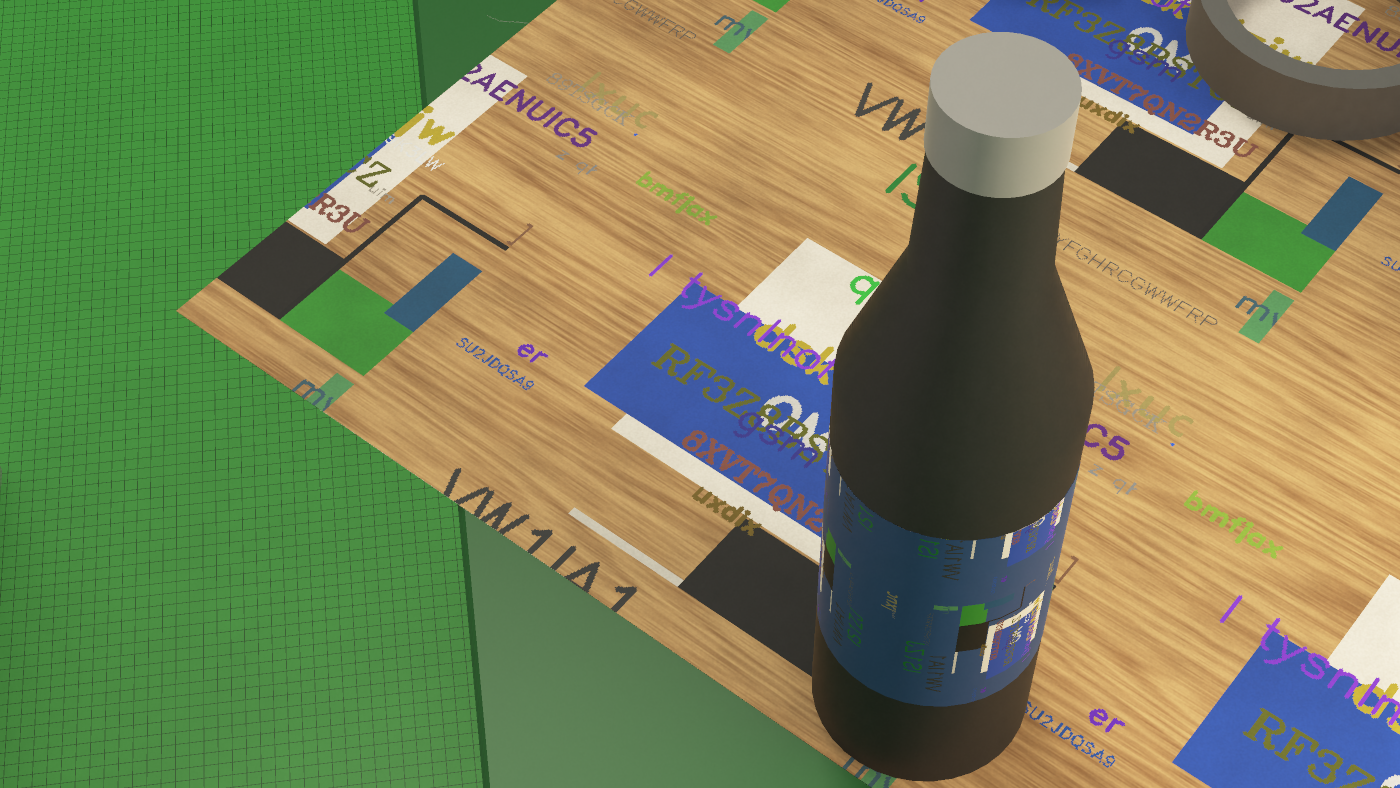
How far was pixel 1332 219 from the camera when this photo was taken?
29.07 inches

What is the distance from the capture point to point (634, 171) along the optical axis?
0.752 meters

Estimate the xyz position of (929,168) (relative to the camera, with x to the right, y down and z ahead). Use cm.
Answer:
(4.7, -4.6, 46.2)

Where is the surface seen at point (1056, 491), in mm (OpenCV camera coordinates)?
(82, 22, 521)

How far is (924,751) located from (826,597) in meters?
0.054

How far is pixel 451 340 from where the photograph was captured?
707mm

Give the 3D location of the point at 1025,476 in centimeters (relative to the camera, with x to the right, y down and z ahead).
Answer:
(7.3, 1.8, 50.6)

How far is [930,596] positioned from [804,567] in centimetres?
11.7

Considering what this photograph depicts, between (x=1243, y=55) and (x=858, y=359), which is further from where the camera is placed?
(x=1243, y=55)

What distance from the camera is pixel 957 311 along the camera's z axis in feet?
1.577

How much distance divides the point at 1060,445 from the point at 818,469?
17.6 centimetres

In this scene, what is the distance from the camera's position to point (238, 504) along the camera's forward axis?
1.405m

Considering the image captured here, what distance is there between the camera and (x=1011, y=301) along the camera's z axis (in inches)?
18.81

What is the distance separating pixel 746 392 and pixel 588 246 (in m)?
0.078

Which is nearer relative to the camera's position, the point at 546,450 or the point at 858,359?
the point at 858,359

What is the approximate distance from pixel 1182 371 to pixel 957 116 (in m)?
0.279

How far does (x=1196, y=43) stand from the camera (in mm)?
777

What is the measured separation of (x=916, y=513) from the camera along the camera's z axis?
0.517 meters

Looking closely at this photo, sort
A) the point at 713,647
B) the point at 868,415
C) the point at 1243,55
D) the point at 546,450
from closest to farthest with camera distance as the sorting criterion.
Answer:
1. the point at 868,415
2. the point at 713,647
3. the point at 546,450
4. the point at 1243,55

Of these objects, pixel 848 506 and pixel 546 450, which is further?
pixel 546 450

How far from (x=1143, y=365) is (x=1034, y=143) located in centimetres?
27.2

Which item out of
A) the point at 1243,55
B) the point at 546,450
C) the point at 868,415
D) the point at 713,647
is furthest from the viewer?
the point at 1243,55

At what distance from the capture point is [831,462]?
539 mm
